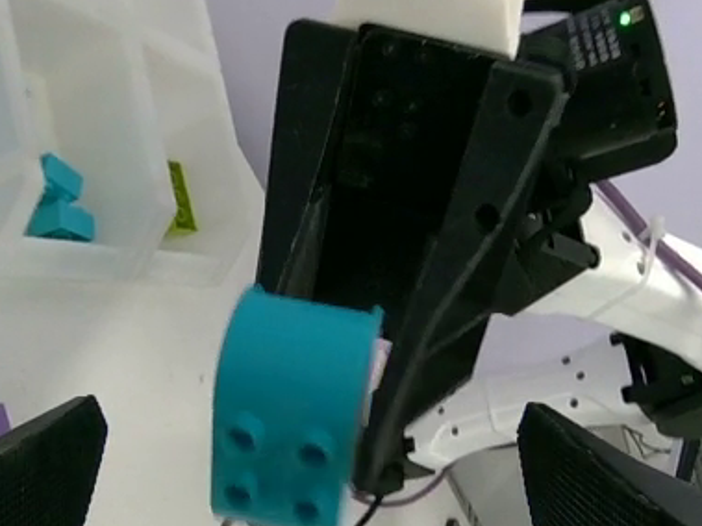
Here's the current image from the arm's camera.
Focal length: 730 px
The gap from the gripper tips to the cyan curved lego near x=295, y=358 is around 1.1 centimetres.
